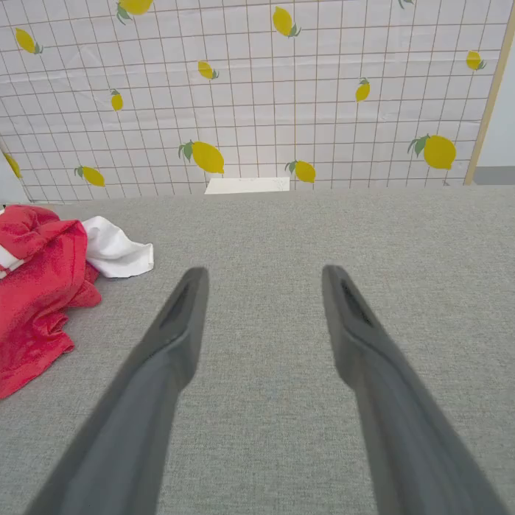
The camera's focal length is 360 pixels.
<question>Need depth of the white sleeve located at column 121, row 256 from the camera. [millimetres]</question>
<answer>~324 mm.</answer>
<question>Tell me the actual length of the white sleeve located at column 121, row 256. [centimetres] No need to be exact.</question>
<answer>~6 cm.</answer>
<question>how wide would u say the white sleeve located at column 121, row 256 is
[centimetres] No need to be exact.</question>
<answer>~4 cm.</answer>
